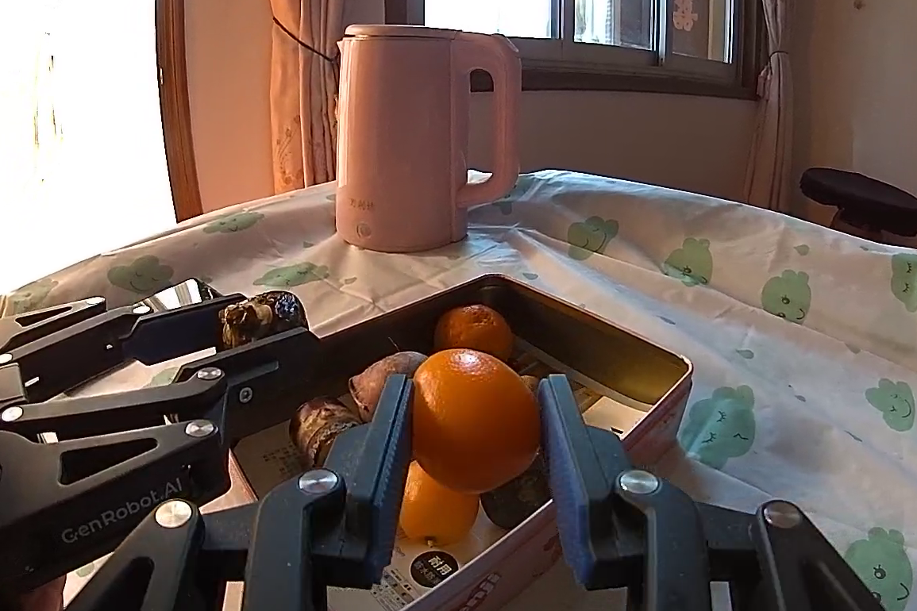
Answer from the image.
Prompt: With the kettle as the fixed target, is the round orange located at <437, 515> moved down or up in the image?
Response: Up

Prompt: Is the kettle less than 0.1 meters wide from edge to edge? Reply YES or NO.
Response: NO

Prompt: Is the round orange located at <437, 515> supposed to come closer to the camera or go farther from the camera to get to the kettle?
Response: Farther

